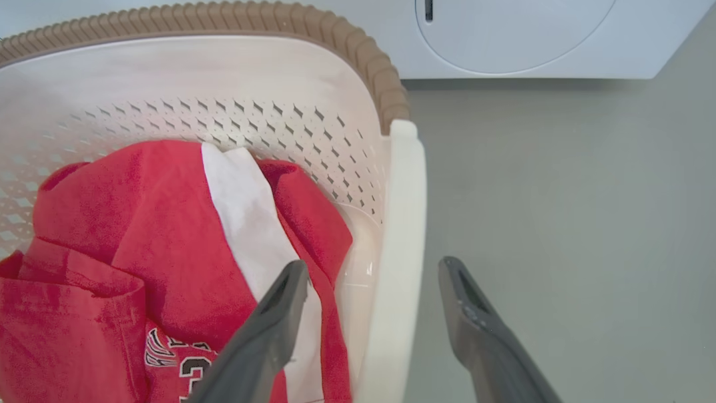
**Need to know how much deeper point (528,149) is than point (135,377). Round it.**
0.07 m

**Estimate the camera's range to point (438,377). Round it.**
0.21 m

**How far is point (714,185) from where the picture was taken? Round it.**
0.21 m

